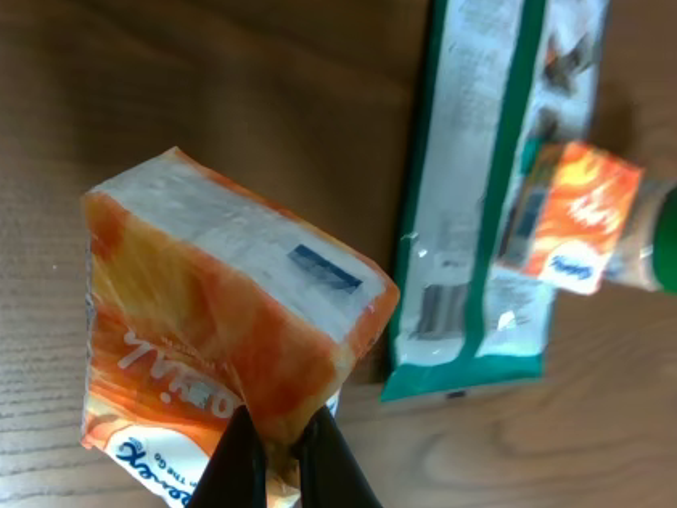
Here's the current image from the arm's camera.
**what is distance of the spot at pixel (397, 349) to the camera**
Looks like 276 mm.

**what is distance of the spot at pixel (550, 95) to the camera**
Looks like 308 mm.

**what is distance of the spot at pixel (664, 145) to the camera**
Looks like 428 mm.

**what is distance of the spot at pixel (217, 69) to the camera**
Looks like 203 mm.

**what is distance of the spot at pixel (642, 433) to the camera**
Looks like 511 mm.

